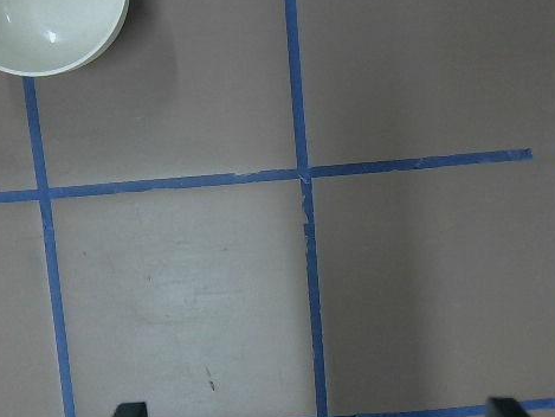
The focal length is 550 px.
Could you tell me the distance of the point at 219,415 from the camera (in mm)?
525

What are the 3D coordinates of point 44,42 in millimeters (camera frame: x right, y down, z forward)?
(-205, -146, 482)

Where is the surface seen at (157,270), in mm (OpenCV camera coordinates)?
(-111, 58, 510)

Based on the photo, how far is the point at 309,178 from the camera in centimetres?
50.2

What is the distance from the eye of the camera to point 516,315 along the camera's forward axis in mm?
517

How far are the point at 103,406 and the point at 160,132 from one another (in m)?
0.268

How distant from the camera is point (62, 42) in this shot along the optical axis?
1.587ft

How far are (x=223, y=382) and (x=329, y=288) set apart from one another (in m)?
0.136

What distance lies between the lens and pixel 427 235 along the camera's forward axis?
508 mm

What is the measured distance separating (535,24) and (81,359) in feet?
1.694

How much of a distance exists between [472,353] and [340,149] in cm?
23.0

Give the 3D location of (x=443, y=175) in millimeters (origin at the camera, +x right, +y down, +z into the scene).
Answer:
(151, -30, 502)

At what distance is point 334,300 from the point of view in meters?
0.514

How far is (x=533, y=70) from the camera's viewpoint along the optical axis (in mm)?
493

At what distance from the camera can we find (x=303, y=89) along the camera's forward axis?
0.494m

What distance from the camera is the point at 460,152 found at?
1.642 ft

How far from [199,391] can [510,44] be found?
42.8cm

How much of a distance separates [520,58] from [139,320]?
1.382 feet
